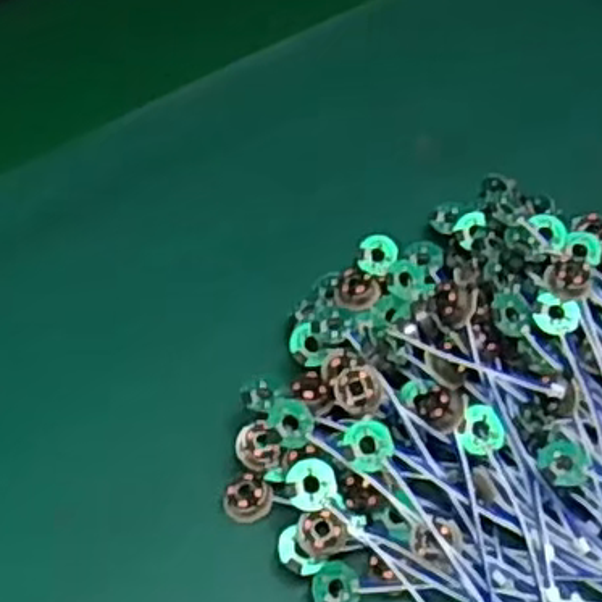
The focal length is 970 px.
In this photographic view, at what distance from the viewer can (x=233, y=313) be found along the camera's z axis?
1.346 feet

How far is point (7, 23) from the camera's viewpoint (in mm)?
601

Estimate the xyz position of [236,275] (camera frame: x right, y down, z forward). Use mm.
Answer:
(-28, -12, 425)

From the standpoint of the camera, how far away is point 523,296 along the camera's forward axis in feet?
1.224

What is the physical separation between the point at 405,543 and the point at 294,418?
57 mm

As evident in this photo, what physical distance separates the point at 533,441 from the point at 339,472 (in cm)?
7.0

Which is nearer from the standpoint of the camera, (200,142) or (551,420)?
(551,420)

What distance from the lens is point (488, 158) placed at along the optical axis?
1.524 ft

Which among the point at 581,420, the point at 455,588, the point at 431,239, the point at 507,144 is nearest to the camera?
the point at 455,588

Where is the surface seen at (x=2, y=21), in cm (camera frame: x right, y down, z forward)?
(-18.9, -17.6, 59.9)

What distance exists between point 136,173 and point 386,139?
0.403ft

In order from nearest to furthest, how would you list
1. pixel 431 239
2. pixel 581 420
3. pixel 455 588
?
pixel 455 588
pixel 581 420
pixel 431 239

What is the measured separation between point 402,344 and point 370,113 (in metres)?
0.161

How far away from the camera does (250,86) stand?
49.0cm

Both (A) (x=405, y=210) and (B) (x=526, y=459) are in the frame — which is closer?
(B) (x=526, y=459)

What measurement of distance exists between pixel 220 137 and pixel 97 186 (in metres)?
0.066

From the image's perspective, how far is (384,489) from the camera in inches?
13.21

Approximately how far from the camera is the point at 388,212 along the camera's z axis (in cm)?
44.8

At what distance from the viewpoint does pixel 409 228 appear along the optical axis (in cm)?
43.6

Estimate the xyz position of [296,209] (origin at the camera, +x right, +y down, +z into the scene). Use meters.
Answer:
(-0.002, -0.043, 0.453)

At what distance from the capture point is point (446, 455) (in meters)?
0.350

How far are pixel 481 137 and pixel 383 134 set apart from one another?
4.8cm

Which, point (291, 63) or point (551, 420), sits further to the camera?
point (291, 63)
